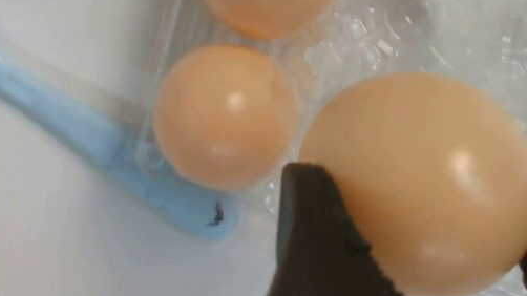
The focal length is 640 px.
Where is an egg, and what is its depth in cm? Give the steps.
Position in the image: (423, 153)
Edges: (365, 82), (505, 271)
Span in the image = √((505 - 365)² + (271 - 82)²) = 235 px
Actual span ≈ 4.4 cm
Depth = focal length · actual span / span in the image = 640 · 4.4 / 235 = 12.0 cm
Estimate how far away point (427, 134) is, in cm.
11.8
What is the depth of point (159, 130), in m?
0.196
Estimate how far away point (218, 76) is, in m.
0.184
